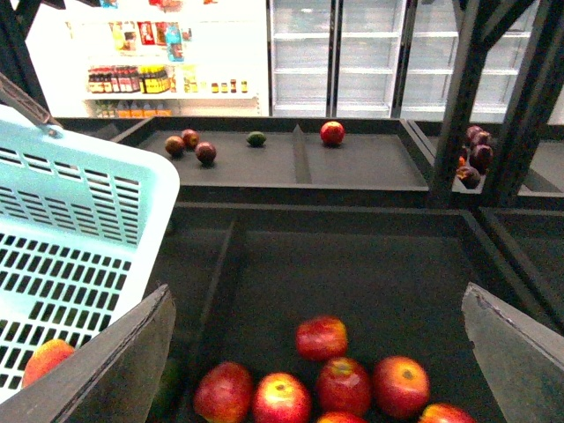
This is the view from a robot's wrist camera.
Question: State whether the low divider at (221, 282) appears left or right of the gripper.
Answer: left

Question: How far forward along the tool axis does the low divider at (221, 282) sit relative to the gripper's fingertips? Give it in cm. Roughly is fine. Digits only.
Answer: 33

